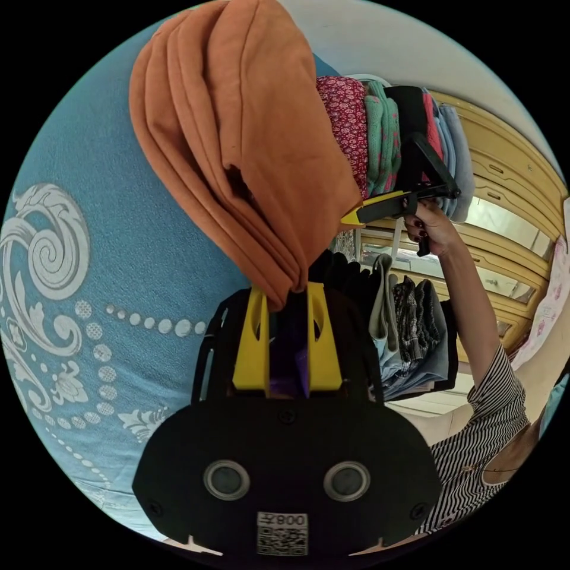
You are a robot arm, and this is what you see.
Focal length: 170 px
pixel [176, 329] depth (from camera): 137 millimetres.
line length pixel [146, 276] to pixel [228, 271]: 86 millimetres.
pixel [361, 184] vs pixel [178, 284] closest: Pixel [178, 284].
